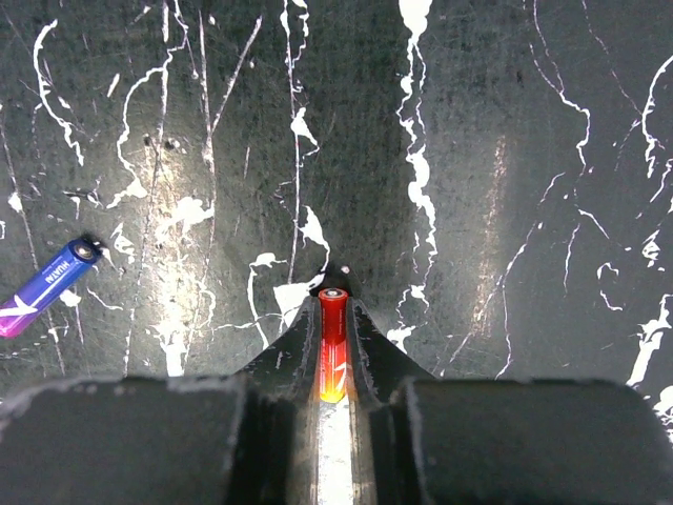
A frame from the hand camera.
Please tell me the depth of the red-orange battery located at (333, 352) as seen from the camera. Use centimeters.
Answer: 14.4 cm.
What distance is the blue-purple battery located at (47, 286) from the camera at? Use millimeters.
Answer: 134 mm.
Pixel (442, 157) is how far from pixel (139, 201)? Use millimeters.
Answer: 101 mm.
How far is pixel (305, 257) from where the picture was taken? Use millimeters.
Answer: 145 mm.
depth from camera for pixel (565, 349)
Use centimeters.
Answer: 16.6 cm.
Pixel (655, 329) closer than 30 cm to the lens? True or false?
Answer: True.
